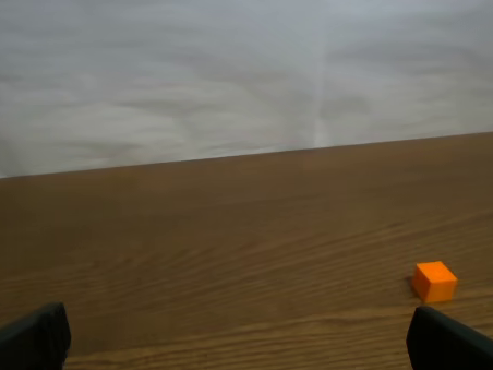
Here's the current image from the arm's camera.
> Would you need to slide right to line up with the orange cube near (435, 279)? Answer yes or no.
yes
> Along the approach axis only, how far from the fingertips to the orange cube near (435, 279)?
roughly 193 mm
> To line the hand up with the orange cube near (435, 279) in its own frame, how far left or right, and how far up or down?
171 mm right / 136 mm down
